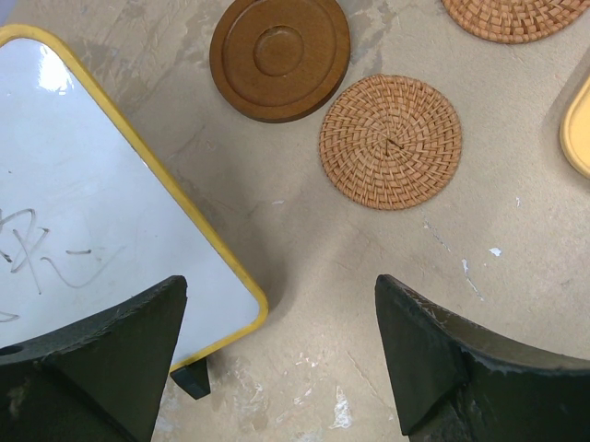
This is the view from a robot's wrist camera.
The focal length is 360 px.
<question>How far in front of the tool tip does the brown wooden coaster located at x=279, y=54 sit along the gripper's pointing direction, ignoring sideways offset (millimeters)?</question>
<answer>200 millimeters more.</answer>
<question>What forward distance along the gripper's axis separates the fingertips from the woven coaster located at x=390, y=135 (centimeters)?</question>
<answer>13.7 centimeters in the pointing direction.</answer>
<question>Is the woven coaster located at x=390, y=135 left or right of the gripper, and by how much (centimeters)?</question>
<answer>7.4 centimeters to the right, more or less.</answer>
